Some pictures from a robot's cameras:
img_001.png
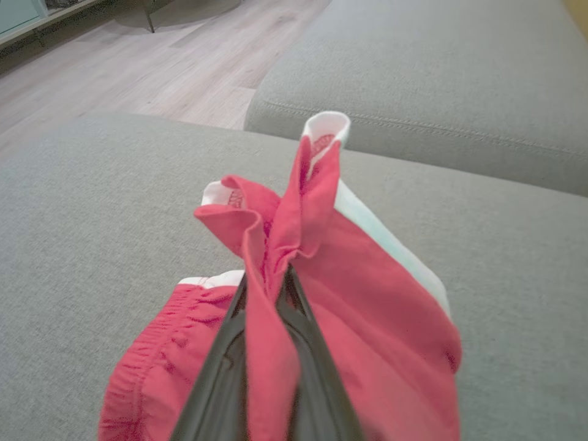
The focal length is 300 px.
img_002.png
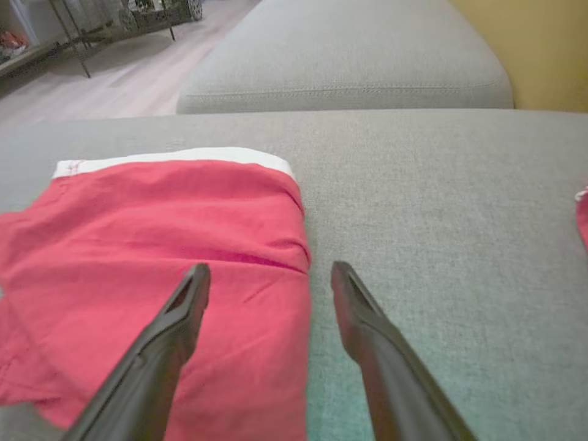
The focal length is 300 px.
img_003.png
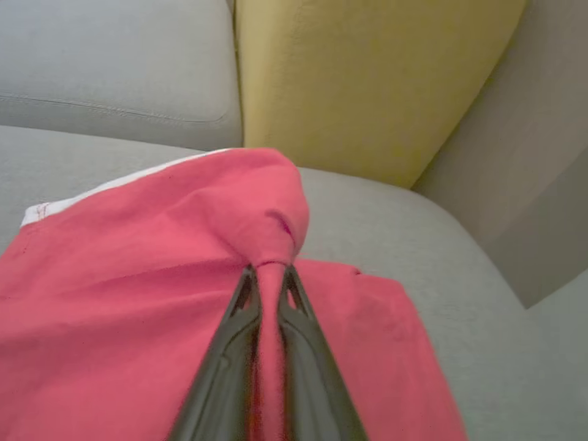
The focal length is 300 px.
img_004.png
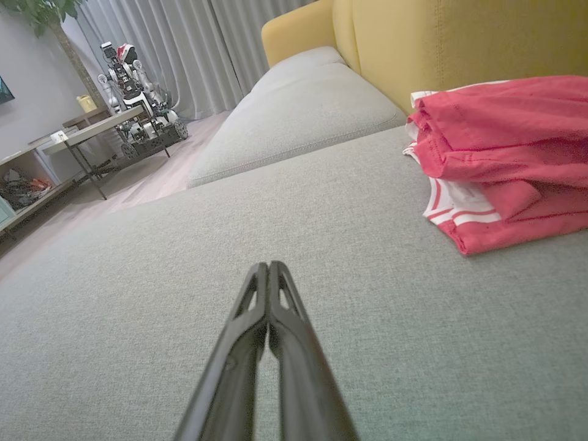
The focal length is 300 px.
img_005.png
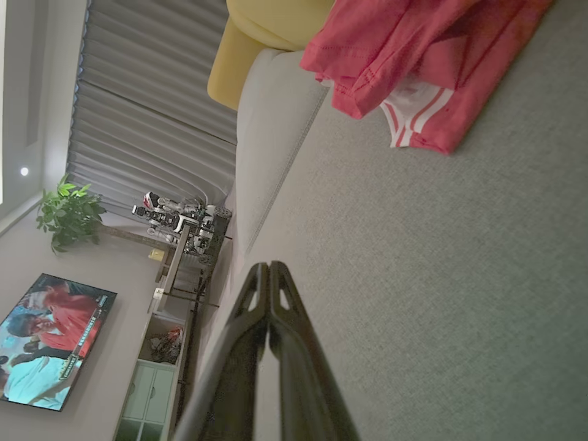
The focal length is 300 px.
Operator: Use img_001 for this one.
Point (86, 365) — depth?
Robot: 7.1 inches
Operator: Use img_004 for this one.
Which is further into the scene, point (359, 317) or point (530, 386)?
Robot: point (359, 317)
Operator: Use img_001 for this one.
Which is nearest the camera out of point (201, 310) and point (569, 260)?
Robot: point (201, 310)
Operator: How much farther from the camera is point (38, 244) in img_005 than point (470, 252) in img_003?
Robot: 106.4 inches
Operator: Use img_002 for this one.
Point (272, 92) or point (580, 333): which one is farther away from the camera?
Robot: point (272, 92)
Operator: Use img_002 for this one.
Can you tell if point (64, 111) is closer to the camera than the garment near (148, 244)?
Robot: no
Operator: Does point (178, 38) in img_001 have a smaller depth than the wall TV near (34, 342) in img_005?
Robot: yes
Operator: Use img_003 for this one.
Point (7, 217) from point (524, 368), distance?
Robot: 16.6 inches
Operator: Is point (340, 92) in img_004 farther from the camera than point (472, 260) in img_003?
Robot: yes
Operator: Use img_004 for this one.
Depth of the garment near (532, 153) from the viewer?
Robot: 9.0 inches
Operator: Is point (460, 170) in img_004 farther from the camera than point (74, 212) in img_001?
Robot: no
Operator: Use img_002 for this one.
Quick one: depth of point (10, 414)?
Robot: 5.1 inches
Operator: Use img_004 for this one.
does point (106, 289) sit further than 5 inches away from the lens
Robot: yes
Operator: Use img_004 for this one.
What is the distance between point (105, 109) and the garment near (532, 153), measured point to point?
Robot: 146.6 inches
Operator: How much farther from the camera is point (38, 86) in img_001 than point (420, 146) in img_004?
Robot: 45.4 inches
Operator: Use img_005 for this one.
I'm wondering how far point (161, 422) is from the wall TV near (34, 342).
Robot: 50.8 inches
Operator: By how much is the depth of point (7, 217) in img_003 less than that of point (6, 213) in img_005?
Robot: 117.5 inches
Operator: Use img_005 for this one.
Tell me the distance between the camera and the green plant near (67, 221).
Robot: 127.3 inches
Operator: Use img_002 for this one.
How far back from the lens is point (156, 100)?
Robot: 56.8 inches
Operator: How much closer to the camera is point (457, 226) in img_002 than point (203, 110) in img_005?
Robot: 140.0 inches
